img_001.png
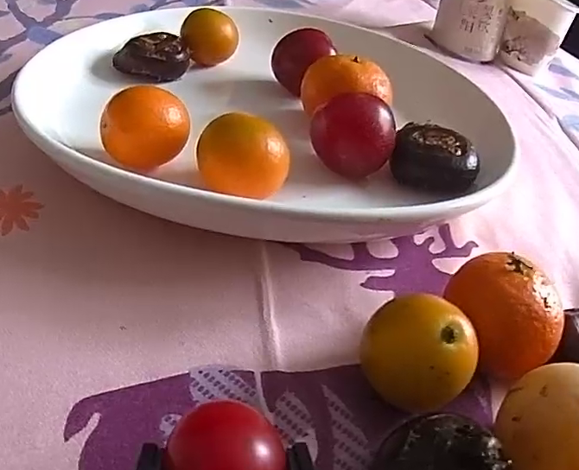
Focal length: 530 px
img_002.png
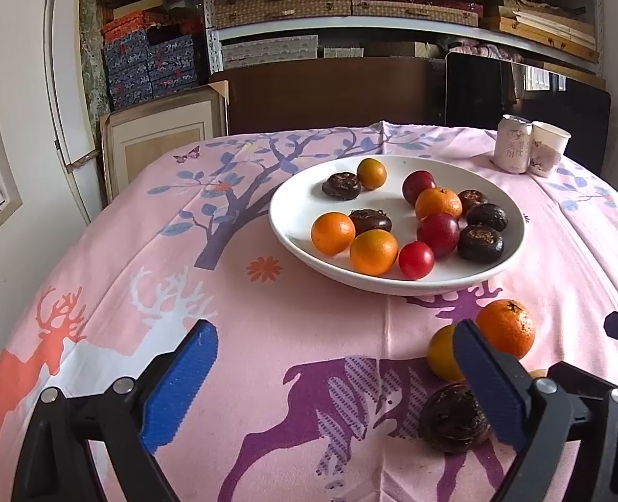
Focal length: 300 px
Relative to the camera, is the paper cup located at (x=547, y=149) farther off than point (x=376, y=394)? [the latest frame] yes
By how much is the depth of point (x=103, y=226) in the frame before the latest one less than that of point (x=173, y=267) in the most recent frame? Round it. 7 centimeters
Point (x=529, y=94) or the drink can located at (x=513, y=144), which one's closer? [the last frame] the drink can located at (x=513, y=144)
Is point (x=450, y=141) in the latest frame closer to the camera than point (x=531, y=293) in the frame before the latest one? no
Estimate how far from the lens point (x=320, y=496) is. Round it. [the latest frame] approximately 12 centimeters
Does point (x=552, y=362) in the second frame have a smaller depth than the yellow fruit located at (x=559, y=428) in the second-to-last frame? no
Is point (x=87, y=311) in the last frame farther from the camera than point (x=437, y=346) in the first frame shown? yes
